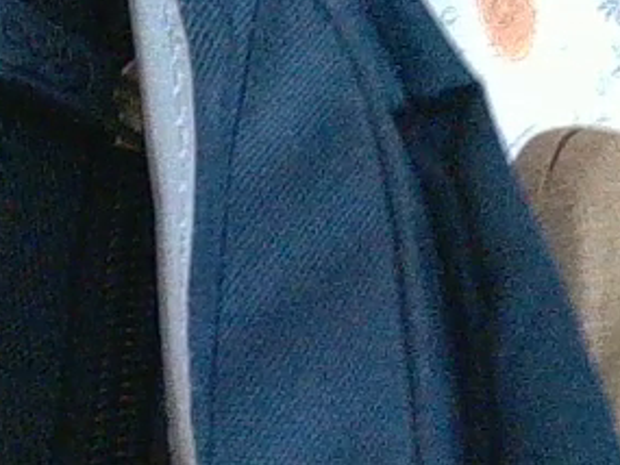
<question>how far away is the spot at pixel (101, 1) from the camera in this shot
In centimetres, please.</question>
<answer>11.3 cm</answer>
<question>How far is the spot at pixel (129, 403) from me, looking through this camera in centimetres?</question>
<answer>10.4 cm</answer>
<question>the depth at the spot at pixel (62, 203) in centimetres?</question>
<answer>10.6 cm</answer>
<question>Between the spot at pixel (125, 333) and the spot at pixel (135, 422), how far is it in centimetres?</question>
<answer>1.1 cm</answer>
<question>The spot at pixel (155, 94) is less than 4.7 cm from camera, true?</question>
<answer>no</answer>
